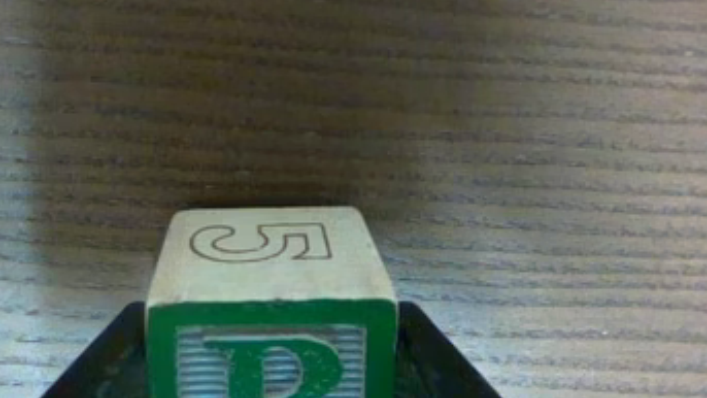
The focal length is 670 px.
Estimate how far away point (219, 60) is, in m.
0.107
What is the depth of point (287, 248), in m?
0.090
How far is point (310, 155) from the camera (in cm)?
11.0
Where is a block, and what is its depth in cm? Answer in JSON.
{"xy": [271, 304], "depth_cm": 7.5}
